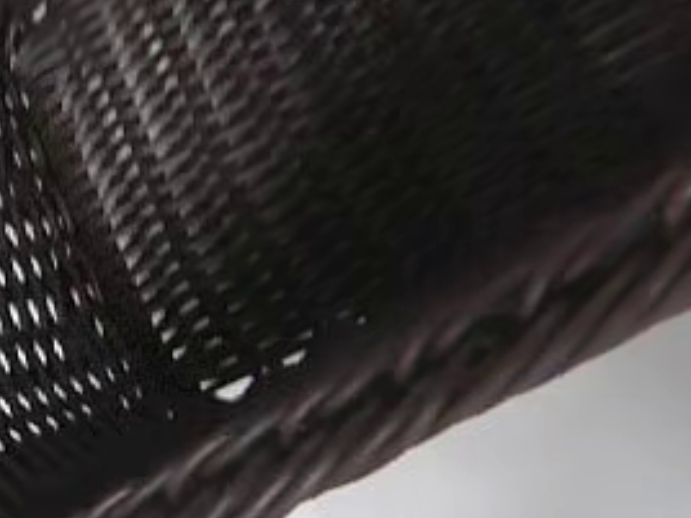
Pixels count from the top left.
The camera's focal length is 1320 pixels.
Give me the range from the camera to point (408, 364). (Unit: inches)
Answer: 8.1 in
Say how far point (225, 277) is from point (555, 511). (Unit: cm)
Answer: 9.9 cm
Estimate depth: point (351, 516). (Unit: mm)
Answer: 329 mm
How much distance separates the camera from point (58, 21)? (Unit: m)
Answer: 0.365 m
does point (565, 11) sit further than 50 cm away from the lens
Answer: nope
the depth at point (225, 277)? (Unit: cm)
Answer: 33.3 cm
